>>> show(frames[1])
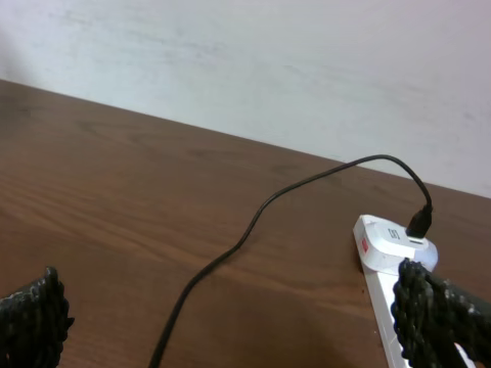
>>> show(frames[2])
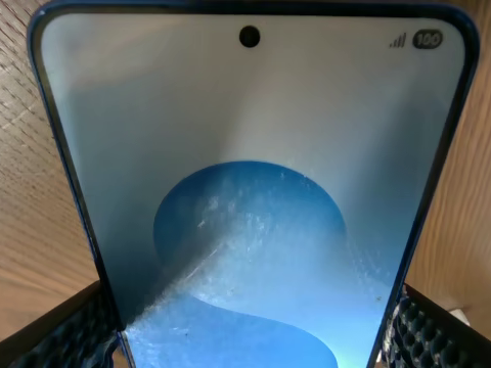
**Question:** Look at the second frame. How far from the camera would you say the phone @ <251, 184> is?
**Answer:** 7.0 cm, roughly.

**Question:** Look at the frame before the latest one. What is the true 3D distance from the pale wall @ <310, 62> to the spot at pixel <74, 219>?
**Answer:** That's roughly 42.7 cm.

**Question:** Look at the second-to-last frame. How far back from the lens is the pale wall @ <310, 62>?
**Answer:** That's 54.9 cm.

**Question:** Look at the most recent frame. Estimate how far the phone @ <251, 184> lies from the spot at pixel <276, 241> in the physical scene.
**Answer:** ~1.6 cm

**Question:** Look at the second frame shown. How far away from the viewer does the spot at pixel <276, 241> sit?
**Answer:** I'd say 7.6 cm.

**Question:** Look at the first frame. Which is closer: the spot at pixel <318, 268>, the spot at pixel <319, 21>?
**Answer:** The spot at pixel <318, 268> is closer.

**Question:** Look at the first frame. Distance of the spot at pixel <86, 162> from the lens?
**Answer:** About 44.8 cm.

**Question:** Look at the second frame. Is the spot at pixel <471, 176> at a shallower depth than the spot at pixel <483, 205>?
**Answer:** Yes

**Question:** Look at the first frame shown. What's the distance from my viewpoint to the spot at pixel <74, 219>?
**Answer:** The spot at pixel <74, 219> sits about 34.7 cm away.

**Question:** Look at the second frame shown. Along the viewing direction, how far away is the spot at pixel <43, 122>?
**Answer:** The depth is 13.0 cm.

